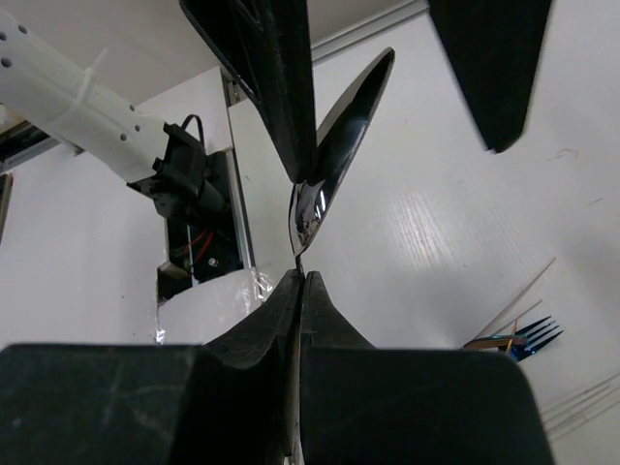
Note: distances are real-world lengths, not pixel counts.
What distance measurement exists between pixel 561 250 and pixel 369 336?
21.6 centimetres

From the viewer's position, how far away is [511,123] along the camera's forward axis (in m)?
0.112

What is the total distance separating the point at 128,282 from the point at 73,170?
0.299m

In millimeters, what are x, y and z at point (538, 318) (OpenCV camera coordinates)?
(213, 86, 366)

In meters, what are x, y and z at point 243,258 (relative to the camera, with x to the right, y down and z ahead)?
(-0.098, 0.037, 0.499)

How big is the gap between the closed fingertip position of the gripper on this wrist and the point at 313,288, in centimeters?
3.0

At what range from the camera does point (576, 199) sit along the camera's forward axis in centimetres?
39.8

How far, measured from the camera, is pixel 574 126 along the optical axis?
16.91 inches

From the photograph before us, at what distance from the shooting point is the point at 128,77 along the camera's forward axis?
2.156ft

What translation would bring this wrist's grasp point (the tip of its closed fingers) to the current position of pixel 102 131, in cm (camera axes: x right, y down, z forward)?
(-19.7, -11.2, 20.4)

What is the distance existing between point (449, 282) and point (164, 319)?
0.363 m

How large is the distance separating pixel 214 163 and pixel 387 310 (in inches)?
13.44

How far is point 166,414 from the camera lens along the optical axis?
0.030 metres

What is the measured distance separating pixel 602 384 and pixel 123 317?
0.556m

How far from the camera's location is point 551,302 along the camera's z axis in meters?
0.367

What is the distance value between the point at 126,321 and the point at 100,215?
0.678 ft

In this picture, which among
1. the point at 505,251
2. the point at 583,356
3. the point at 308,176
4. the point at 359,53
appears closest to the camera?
the point at 308,176

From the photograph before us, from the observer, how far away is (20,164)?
0.767 m

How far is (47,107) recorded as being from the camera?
12.59 inches

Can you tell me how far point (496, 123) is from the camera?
114 millimetres

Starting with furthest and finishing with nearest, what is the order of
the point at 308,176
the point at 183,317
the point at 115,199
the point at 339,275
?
1. the point at 115,199
2. the point at 183,317
3. the point at 339,275
4. the point at 308,176

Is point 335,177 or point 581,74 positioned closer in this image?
point 335,177

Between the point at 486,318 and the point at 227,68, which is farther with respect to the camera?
the point at 486,318

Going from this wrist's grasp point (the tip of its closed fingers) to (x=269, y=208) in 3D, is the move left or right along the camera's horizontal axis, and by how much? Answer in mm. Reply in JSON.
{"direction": "left", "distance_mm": 61}

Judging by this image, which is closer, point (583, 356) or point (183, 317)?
point (583, 356)

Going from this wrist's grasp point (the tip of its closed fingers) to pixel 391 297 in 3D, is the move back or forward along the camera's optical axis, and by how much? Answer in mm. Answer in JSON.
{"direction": "forward", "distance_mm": 270}

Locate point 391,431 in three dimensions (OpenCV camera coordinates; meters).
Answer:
(0.006, 0.016, 0.029)
